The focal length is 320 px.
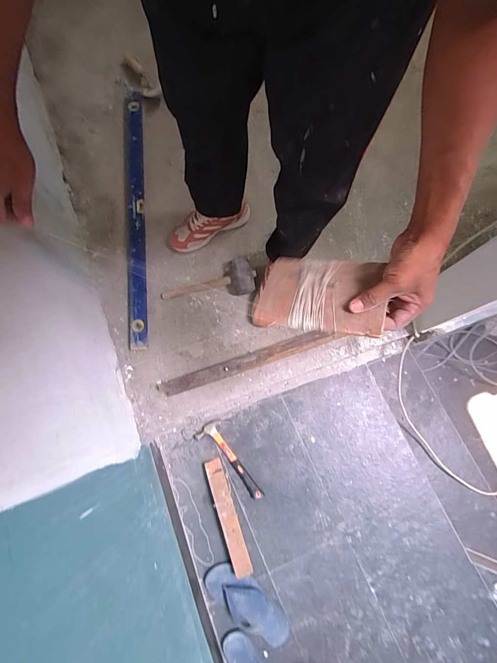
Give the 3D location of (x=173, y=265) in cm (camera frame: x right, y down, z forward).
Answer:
(-25.1, -22.2, 109.1)

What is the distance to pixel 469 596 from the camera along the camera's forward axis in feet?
3.246

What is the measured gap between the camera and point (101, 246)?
3.576 feet

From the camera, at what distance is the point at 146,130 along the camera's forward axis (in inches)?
47.73

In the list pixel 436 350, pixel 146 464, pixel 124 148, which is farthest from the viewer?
pixel 436 350

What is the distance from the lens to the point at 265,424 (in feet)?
3.626

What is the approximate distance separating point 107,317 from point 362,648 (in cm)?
126.2

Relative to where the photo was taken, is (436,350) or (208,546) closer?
(208,546)

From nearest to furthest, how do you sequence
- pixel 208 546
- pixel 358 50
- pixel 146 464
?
pixel 358 50 → pixel 146 464 → pixel 208 546

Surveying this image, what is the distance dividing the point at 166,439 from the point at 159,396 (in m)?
0.189

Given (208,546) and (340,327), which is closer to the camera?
(340,327)

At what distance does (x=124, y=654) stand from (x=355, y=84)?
3.160 ft

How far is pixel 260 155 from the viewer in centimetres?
114.5

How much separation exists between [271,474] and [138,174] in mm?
1126

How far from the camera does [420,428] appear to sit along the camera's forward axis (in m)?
1.280

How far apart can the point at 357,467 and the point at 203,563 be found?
572 millimetres

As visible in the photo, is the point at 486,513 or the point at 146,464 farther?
the point at 486,513

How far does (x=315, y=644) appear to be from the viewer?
97.0cm

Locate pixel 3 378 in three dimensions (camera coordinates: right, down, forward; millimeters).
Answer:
(-373, 71, 493)

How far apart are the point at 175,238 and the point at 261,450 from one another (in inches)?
29.56

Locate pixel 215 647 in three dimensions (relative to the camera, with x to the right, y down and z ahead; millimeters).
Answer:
(-96, 914, 939)

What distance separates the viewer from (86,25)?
1.275 m

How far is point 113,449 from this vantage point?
755mm
